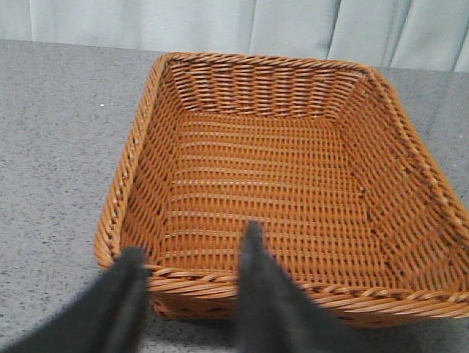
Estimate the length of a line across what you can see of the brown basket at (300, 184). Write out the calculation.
Physical span ≈ 24.2 cm
Edges: (112, 182), (457, 197)
Apparent span = sqrt((457 - 112)^2 + (197 - 182)^2) = 345 px
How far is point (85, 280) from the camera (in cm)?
35.1
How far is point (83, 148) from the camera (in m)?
0.49
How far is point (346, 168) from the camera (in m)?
0.47
